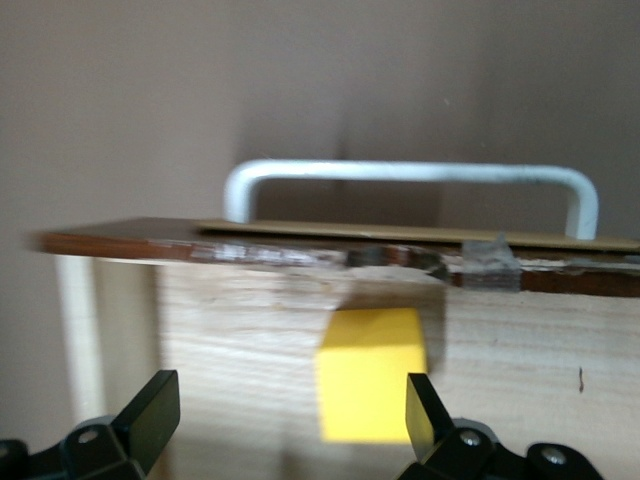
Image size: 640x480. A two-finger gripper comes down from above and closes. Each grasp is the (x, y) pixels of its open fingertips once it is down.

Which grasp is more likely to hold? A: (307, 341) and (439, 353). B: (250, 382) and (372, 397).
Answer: A

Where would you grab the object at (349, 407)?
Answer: [[295, 358], [433, 358]]

